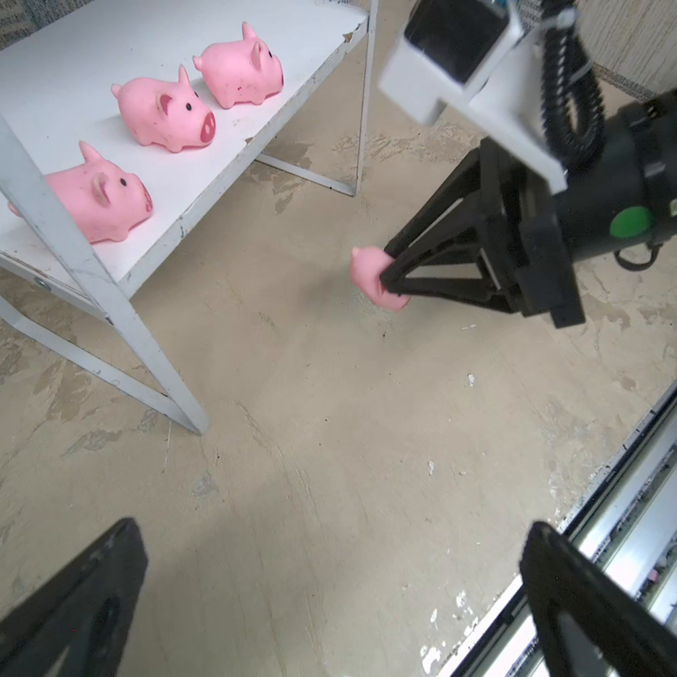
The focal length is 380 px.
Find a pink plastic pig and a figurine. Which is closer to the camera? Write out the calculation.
Pink plastic pig: pixel (240, 69), depth ~ 21.2 cm
Figurine: pixel (372, 259), depth ~ 24.9 cm
Compare the depths: 21.2 < 24.9
Closer to the camera: pink plastic pig
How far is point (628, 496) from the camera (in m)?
0.285
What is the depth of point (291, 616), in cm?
24.0
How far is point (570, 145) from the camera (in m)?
0.139
